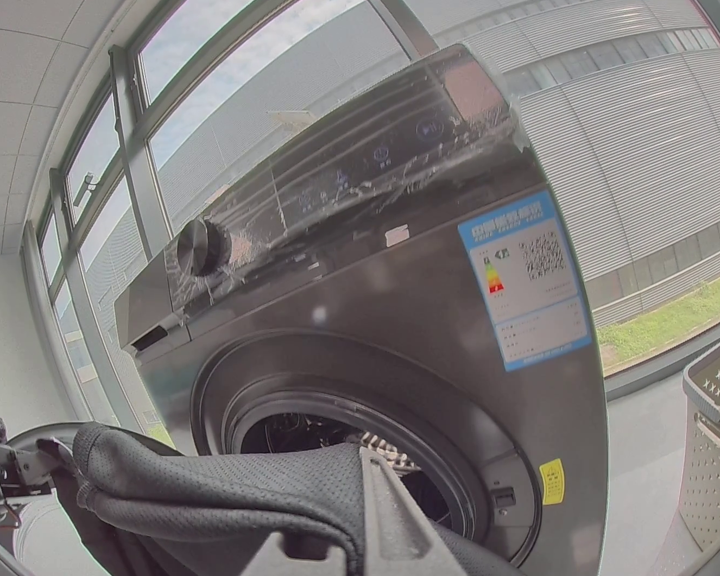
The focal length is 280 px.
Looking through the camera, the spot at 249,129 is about 1.116 metres away.
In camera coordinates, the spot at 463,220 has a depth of 0.185 metres.
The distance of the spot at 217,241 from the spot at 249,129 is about 1.142 metres.
